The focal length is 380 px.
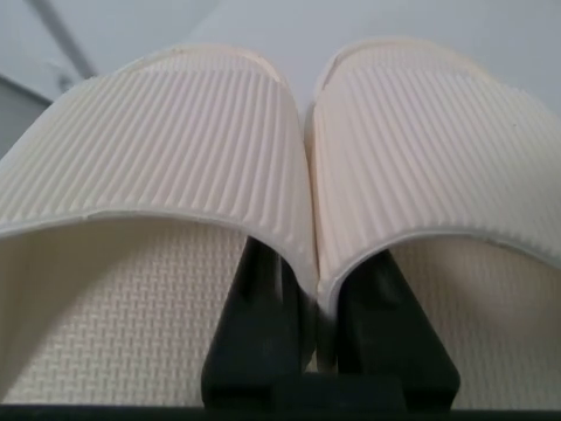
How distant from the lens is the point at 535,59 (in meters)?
0.29

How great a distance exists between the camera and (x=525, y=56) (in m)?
0.29

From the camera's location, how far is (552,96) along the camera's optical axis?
0.28 m

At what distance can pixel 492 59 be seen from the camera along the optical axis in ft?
0.97

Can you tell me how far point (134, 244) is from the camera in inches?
5.14

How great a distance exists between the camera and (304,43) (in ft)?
1.04

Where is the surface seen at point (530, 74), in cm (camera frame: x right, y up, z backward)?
(18.9, 10.3, -28.7)

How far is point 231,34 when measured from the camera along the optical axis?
0.33m

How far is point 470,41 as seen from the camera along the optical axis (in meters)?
0.31

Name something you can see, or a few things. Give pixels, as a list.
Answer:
- straps (145,140)

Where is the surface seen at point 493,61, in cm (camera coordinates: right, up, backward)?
(16.6, 11.6, -29.5)
